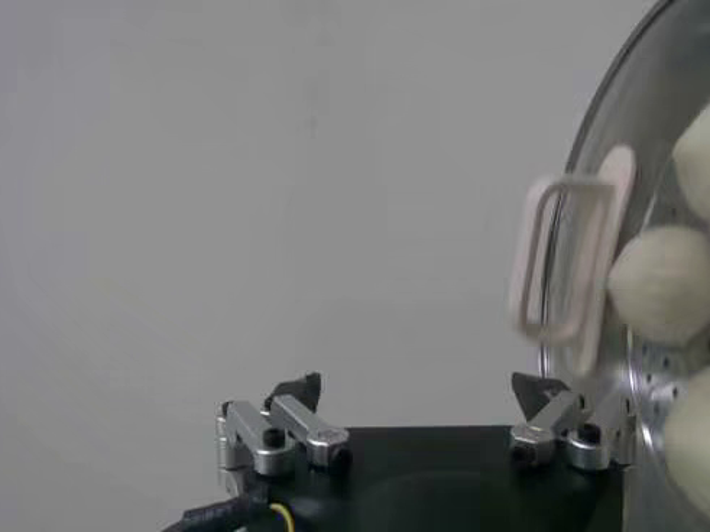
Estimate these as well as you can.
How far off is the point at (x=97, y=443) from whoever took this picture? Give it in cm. 59.8
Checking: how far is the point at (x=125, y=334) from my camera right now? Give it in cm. 58.9
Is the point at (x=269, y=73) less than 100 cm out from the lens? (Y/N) Y
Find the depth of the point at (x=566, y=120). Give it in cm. 52.9
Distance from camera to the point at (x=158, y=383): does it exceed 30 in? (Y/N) N
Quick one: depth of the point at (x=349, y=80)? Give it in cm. 54.8
